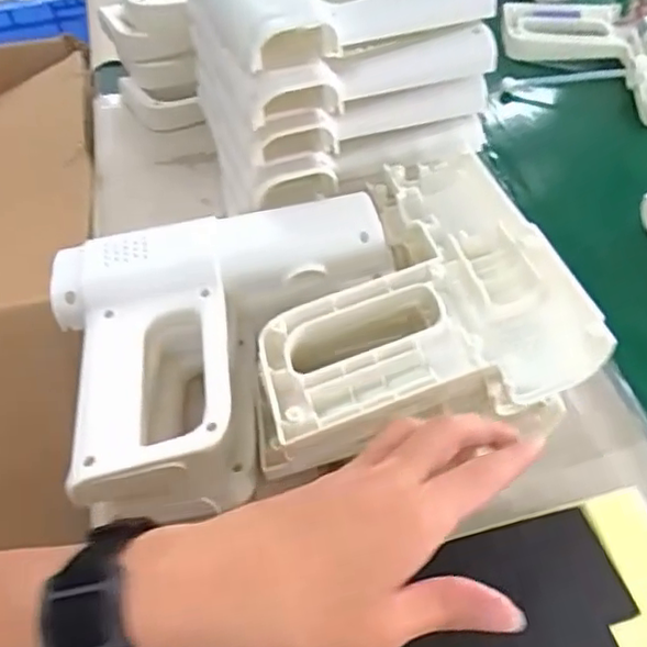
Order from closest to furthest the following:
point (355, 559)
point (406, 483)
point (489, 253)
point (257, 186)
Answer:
point (355, 559)
point (406, 483)
point (489, 253)
point (257, 186)

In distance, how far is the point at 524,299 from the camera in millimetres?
404

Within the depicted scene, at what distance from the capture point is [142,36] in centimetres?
62.6

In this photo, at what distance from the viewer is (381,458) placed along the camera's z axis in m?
0.302

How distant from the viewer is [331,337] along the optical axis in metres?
0.420

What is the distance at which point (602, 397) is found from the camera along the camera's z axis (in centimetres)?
43.8

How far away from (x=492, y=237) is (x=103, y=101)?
18.34 inches

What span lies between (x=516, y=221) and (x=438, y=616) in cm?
24.3

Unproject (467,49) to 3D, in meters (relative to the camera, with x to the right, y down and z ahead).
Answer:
(0.100, -0.190, 0.475)

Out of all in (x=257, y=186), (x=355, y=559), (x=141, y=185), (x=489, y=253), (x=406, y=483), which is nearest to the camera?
(x=355, y=559)

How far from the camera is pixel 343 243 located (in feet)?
1.421

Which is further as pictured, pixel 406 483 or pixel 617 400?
pixel 617 400

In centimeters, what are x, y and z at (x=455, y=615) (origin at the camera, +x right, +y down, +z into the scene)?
(5.4, 11.9, 28.4)

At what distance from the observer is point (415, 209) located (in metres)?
0.473

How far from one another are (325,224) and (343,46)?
125mm

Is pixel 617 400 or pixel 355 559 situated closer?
pixel 355 559

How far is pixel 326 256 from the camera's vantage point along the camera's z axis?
0.433m

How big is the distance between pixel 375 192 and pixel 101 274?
8.20 inches

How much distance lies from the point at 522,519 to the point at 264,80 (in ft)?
1.008

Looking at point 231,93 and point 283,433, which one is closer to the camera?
point 283,433

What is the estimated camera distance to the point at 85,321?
42.2 cm

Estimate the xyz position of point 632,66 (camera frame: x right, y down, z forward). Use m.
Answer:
(0.303, -0.252, 0.667)

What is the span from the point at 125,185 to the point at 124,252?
0.196 meters
